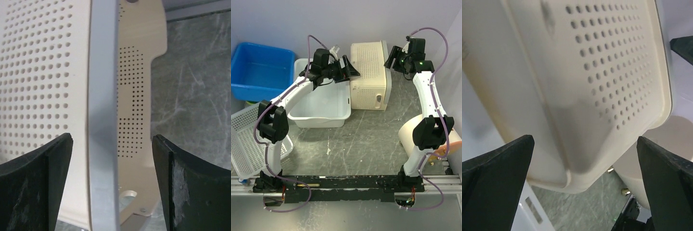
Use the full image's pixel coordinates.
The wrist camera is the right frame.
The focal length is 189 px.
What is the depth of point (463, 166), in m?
0.079
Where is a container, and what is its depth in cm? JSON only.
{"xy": [597, 82], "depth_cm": 15.7}
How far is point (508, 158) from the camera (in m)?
0.098
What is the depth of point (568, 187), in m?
0.156
